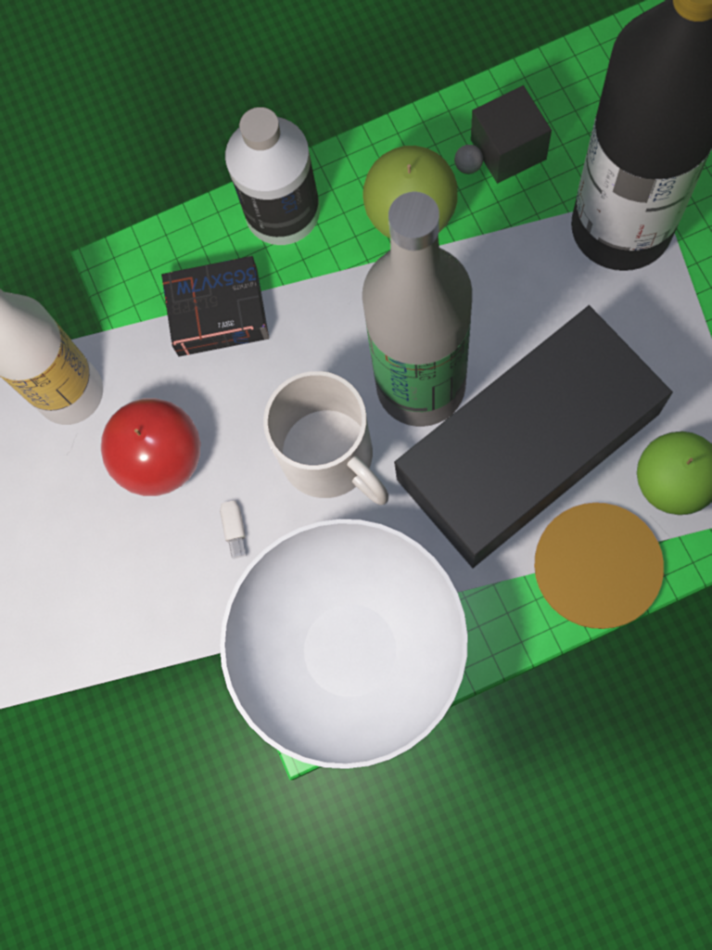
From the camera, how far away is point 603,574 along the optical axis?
904 millimetres

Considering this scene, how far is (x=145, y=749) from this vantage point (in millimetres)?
1567

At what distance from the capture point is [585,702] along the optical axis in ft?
5.059

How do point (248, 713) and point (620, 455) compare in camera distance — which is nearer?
point (248, 713)

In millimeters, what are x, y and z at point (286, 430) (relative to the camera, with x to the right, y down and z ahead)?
(-58, -37, 941)

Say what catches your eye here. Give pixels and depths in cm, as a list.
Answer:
- bottle (418, 317): 74.9 cm

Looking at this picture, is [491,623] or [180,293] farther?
[180,293]

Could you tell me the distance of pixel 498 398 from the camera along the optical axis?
889 millimetres

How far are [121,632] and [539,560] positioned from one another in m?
0.343

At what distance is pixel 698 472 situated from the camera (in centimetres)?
86.2

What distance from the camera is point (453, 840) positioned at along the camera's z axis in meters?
1.509

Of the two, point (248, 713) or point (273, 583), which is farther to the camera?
point (273, 583)

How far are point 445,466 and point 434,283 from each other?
189 mm

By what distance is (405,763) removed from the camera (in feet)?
5.047

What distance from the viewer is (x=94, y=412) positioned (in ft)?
3.192

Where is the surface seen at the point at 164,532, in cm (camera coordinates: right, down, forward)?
(-15.9, 4.8, 94.2)

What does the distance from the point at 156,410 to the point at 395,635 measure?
0.855ft

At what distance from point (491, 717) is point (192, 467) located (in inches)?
30.86
